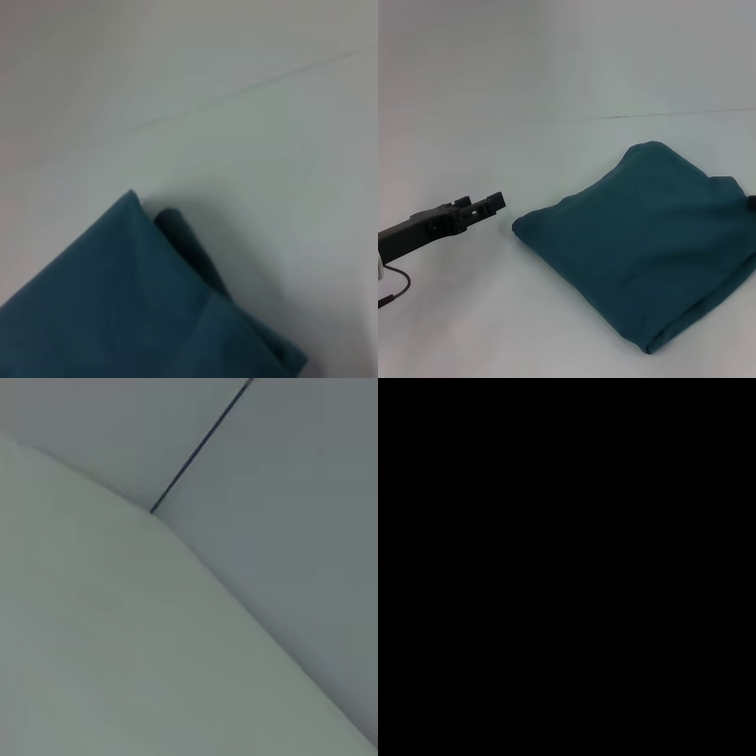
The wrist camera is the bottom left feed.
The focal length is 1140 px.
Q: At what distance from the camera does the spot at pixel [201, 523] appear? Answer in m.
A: 1.218 meters.
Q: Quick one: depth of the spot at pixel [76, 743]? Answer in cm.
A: 53.7 centimeters.
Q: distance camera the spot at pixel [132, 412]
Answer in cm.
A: 115.9 centimeters.
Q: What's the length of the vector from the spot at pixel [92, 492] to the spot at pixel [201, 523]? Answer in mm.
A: 148 millimeters.
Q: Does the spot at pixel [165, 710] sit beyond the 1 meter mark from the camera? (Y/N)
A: N.
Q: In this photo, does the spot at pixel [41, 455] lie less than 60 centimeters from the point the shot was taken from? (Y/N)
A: N.
